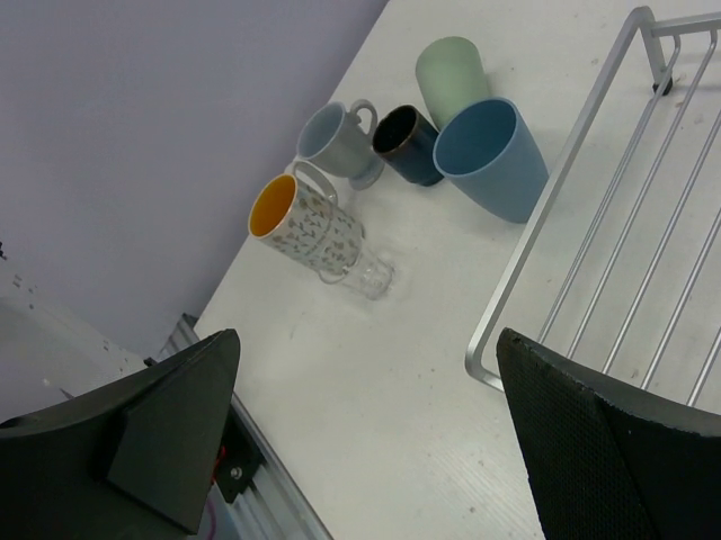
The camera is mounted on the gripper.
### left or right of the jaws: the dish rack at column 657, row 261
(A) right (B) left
A

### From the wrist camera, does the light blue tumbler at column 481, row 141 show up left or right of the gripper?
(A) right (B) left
A

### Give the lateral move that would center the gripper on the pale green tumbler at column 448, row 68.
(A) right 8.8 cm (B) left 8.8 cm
A

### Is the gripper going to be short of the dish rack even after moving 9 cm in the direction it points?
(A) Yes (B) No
A

